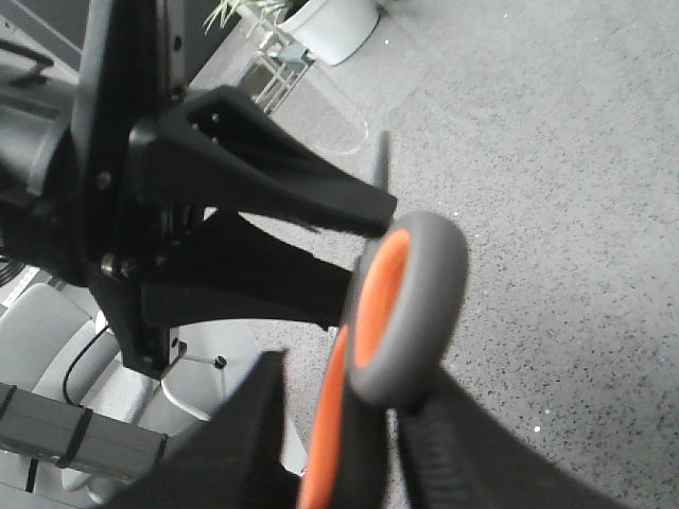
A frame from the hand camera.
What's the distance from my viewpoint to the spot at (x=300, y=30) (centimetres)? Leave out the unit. 100.1
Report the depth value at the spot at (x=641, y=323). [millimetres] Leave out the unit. 330
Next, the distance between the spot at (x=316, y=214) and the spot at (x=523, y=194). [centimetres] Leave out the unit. 37.0
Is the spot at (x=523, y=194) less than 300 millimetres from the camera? No
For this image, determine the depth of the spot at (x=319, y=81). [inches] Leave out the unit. 42.1
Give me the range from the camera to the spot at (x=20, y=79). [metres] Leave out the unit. 0.152
